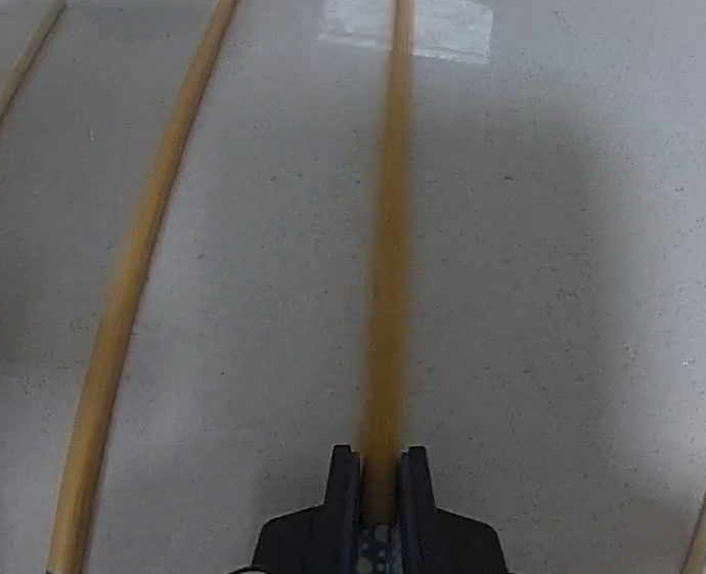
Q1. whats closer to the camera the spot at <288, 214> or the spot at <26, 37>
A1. The spot at <288, 214>

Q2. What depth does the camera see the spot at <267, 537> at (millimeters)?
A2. ~93 mm

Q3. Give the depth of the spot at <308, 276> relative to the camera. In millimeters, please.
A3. ~141 mm

